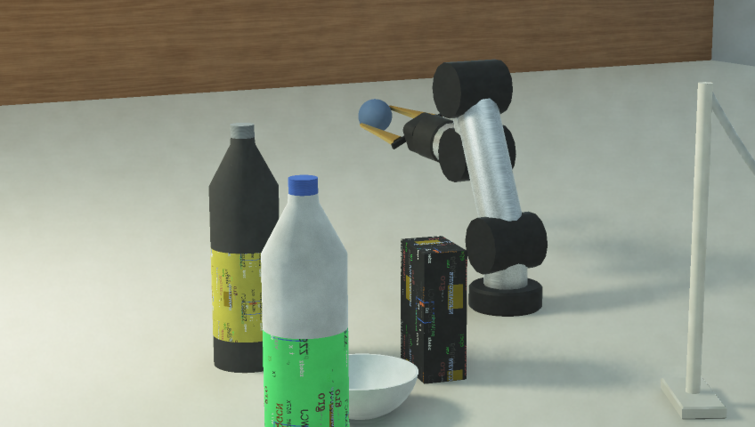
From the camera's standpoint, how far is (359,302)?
2.184m

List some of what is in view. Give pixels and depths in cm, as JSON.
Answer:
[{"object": "bottle", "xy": [239, 250], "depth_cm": 182.4}, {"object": "ball", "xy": [375, 114], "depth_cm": 242.2}]

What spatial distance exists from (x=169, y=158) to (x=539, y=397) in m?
1.827

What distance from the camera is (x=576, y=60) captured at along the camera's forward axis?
521.1 centimetres

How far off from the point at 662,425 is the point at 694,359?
3.88 inches

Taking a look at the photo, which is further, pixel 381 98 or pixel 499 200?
pixel 381 98

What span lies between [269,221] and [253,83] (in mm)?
2893

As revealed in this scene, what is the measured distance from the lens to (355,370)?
1.766 metres

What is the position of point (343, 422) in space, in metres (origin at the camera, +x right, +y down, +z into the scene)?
(-0.035, 0.215, 1.508)

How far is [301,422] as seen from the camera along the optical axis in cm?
148.4

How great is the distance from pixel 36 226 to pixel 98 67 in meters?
1.814

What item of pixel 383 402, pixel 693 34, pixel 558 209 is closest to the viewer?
pixel 383 402

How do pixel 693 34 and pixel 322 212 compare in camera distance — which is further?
pixel 693 34

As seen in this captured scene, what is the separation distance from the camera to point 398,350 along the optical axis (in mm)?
1945

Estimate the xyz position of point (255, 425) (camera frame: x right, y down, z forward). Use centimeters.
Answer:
(-13.9, 24.1, 166.9)

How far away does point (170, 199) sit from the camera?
294.7 centimetres

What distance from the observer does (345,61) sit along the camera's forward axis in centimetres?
481.0

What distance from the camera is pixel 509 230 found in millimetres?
2093
